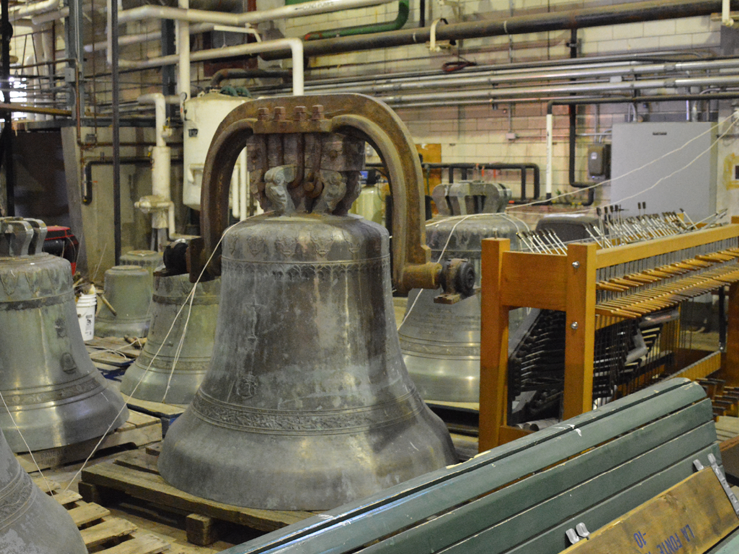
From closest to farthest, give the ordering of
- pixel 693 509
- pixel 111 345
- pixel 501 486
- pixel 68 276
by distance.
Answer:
pixel 501 486 < pixel 693 509 < pixel 68 276 < pixel 111 345

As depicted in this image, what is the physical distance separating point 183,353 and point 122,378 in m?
0.63

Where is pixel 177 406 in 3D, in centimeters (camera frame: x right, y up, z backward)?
(-122, -82, -569)

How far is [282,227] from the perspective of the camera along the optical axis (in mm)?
3777

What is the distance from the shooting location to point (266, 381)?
3.84 m

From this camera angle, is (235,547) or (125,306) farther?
(125,306)

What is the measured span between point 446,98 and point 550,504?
8162 mm

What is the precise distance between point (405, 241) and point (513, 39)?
7266mm

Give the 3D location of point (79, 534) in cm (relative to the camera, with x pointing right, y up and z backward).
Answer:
(-101, -90, -312)

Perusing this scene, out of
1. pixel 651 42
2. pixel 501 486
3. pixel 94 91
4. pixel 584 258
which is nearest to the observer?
pixel 501 486

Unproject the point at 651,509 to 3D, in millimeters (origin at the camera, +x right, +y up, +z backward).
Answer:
(880, -729, -2923)

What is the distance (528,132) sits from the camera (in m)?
10.4

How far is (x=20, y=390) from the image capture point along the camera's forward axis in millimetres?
4602

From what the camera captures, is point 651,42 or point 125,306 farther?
point 651,42

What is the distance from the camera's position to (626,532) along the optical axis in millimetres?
2724

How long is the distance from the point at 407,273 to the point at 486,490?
4.83ft

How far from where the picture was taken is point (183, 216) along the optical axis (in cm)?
1228

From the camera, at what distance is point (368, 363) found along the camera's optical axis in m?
3.91

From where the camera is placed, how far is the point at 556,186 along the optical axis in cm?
1024

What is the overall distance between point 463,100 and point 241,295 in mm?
6961

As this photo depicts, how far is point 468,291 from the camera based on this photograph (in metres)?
3.71

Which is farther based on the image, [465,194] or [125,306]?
[125,306]

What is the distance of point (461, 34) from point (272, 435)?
7397mm
